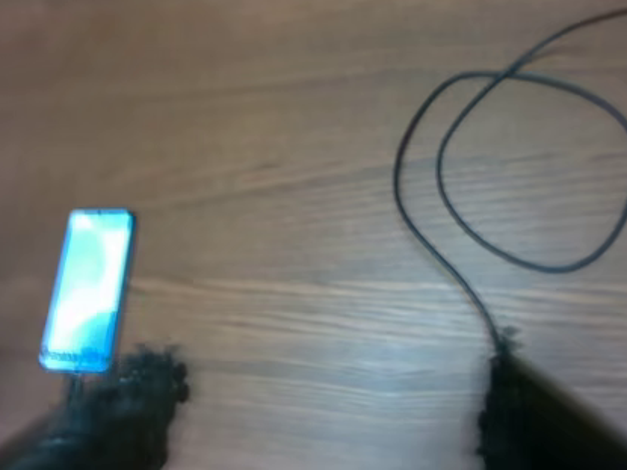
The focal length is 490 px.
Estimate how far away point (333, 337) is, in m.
0.432
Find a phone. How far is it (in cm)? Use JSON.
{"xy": [91, 274], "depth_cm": 49.1}
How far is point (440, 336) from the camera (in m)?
0.414
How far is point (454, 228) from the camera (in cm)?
44.1
